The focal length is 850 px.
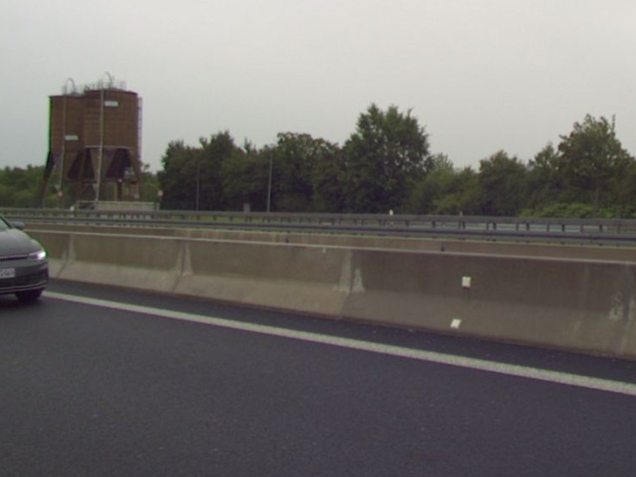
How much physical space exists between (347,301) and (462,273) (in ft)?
5.44

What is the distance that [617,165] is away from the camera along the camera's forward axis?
2248 inches

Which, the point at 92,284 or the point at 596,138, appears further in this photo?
the point at 596,138

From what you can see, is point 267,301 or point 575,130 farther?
point 575,130

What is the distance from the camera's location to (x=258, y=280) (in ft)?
36.6

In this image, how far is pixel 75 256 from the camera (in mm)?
14897

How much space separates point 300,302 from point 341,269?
0.67 m

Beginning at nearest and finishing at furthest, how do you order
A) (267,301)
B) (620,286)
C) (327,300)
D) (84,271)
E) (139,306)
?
(620,286), (327,300), (267,301), (139,306), (84,271)

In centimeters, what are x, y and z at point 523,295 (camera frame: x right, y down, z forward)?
(197, 54, 805)

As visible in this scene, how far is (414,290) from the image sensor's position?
9085 millimetres

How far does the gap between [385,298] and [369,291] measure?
0.84 feet

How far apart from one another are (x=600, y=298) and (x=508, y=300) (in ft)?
3.29

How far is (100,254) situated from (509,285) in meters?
8.15

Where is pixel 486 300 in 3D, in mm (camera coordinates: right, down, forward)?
(1677, 591, 8343)

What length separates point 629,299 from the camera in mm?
7203

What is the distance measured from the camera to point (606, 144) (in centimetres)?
5739

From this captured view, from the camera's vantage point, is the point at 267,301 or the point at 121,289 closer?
the point at 267,301

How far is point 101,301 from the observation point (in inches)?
485

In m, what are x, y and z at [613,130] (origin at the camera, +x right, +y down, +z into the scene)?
(21.03, -7.41, 58.30)

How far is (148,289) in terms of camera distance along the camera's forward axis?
1290 centimetres

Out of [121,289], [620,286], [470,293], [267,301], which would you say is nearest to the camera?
[620,286]

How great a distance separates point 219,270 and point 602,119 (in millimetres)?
51641

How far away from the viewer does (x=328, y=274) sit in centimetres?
1015
